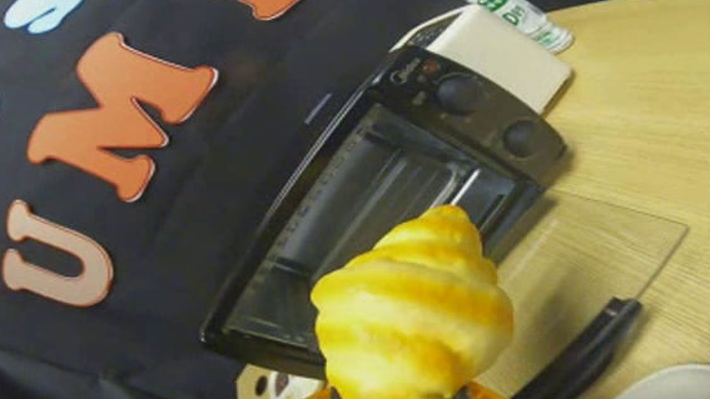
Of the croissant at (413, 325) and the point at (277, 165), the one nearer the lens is the croissant at (413, 325).
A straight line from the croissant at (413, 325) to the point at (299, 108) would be 27in long.
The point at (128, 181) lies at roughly 29in from the camera.
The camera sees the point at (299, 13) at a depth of 28in.
